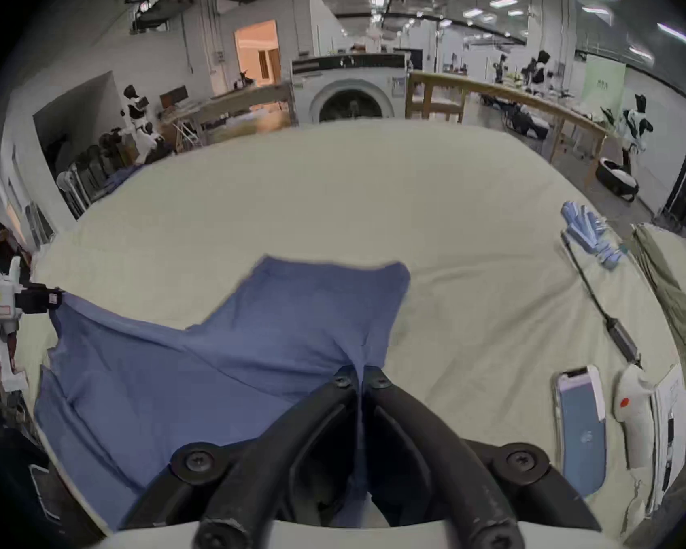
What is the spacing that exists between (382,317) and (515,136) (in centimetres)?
397.4

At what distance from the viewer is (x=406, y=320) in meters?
0.214

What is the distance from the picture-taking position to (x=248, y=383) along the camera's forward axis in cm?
15.3

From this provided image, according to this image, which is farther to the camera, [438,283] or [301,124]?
[301,124]

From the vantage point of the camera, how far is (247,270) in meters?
0.276

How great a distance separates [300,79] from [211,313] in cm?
121.7

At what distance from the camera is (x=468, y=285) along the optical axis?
230mm

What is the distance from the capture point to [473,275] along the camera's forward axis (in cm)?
23.7

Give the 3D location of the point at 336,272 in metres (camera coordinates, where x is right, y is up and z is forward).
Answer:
(-0.006, 0.002, 0.216)

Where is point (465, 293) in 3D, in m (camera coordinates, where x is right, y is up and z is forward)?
(0.131, -0.021, 0.224)

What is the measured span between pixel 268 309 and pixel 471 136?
770mm

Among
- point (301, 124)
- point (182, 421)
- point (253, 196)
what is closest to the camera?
point (182, 421)

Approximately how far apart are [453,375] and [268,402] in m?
0.151

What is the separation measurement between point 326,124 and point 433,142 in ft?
1.329

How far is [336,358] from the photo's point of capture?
15.6cm

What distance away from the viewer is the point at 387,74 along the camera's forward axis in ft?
2.726

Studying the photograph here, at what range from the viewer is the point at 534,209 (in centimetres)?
31.2

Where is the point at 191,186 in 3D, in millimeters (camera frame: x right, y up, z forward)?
(-406, 229, 499)

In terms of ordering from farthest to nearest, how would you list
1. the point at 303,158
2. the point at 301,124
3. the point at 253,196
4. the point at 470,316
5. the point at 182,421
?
the point at 301,124 → the point at 303,158 → the point at 253,196 → the point at 470,316 → the point at 182,421

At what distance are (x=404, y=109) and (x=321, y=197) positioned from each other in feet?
3.352

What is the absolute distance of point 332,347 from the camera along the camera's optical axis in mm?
163

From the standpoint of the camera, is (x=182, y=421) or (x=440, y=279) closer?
(x=182, y=421)

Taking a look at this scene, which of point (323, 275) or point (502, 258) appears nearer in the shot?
point (323, 275)
